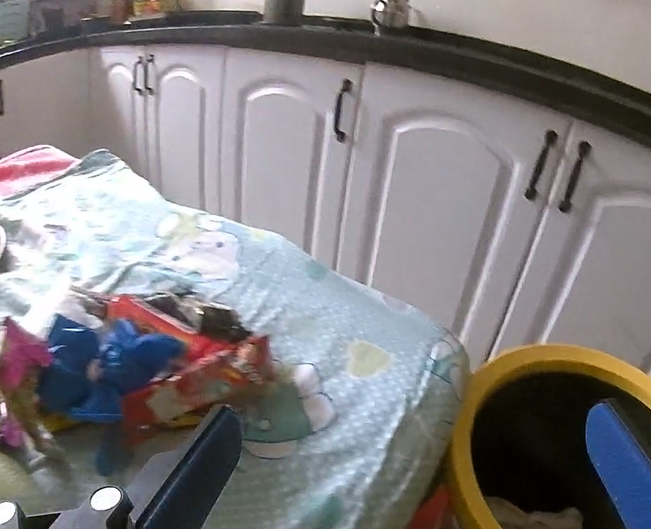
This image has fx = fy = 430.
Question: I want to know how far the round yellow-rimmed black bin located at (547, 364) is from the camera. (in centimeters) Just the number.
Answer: 36.4

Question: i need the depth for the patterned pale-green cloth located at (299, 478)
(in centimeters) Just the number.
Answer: 20.1

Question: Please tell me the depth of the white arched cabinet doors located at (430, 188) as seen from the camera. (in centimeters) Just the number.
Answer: 77.4

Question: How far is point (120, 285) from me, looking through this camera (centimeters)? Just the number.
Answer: 32.3

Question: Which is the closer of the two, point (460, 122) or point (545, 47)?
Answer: point (460, 122)

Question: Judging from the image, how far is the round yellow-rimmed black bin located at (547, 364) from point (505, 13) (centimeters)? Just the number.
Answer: 109.0

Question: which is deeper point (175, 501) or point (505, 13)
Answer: point (505, 13)

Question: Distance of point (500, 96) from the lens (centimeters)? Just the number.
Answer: 62.4

